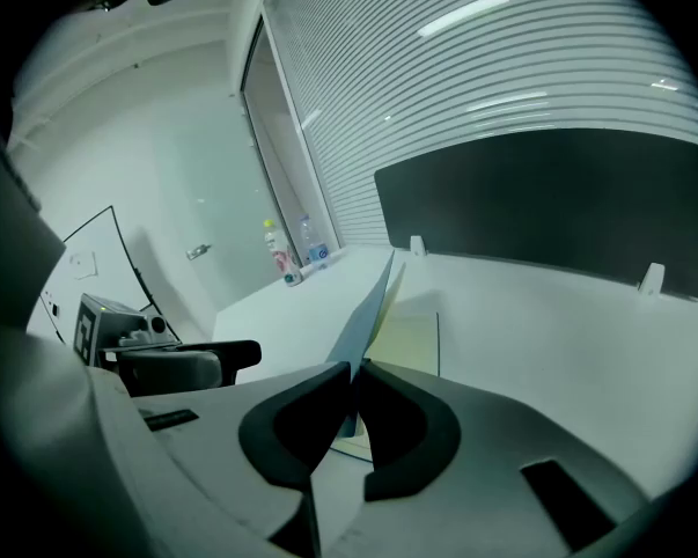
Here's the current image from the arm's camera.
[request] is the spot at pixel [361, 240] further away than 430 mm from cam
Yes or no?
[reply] yes
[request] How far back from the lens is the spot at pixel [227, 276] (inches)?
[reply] Approximately 53.3 in.
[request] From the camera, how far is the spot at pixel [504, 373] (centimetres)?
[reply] I'd estimate 13.6 cm.
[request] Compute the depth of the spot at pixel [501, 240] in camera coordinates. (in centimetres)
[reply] Close to 26.9 cm.
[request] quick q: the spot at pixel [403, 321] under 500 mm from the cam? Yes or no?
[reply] yes
